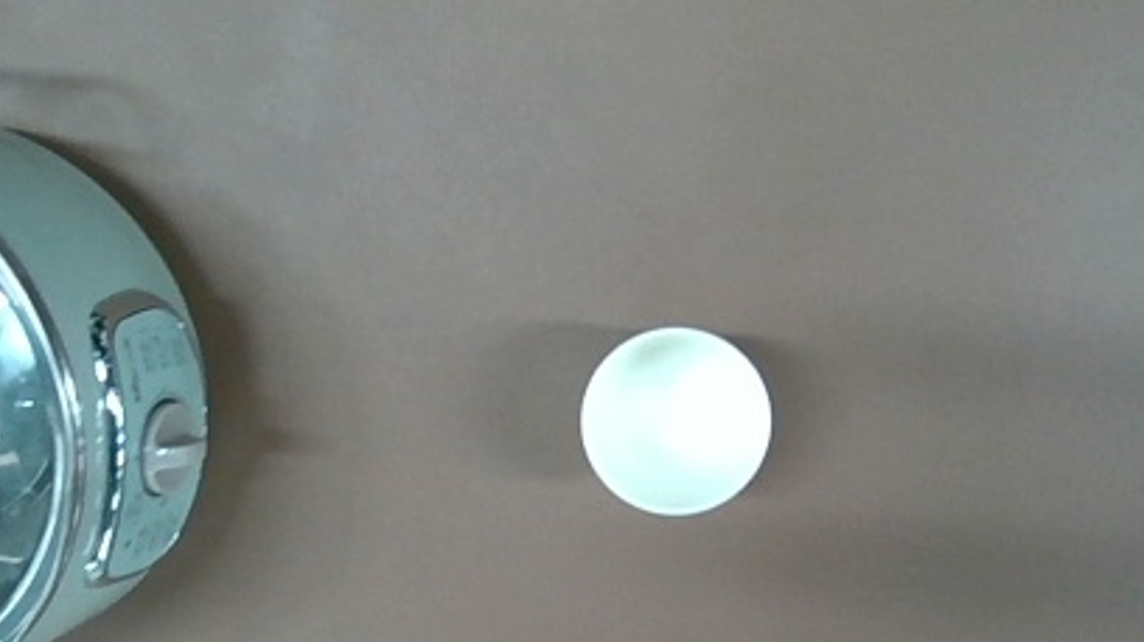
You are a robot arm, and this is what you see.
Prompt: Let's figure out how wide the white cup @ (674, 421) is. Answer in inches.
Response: 3.1 inches

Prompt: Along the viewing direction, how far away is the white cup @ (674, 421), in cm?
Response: 46.2 centimetres

